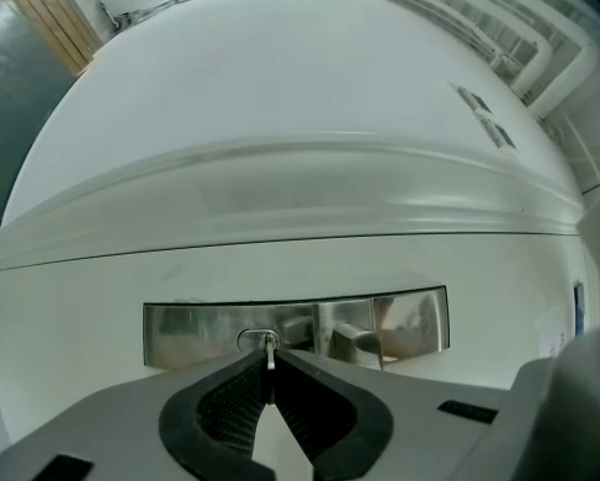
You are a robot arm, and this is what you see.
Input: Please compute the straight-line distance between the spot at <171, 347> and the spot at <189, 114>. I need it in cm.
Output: 31 centimeters
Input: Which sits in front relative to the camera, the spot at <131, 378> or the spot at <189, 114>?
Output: the spot at <131, 378>
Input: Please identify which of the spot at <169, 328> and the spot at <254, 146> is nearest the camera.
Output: the spot at <169, 328>
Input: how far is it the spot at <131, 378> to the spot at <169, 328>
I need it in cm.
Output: 9 centimeters
